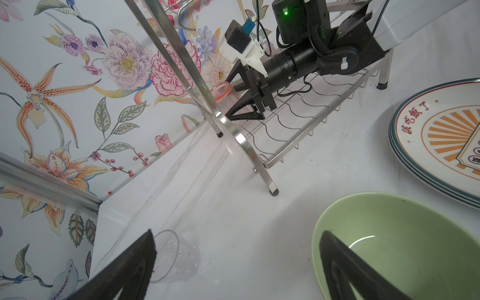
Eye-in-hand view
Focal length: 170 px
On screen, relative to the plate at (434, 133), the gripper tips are lower.
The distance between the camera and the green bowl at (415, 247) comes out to 154 mm.
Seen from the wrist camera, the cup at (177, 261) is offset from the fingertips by 82 mm left.
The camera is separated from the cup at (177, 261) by 236 mm.
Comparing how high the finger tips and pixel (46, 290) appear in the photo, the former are higher.
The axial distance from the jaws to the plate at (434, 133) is 161 mm.
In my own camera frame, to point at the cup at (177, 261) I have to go down.
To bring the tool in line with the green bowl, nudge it right.
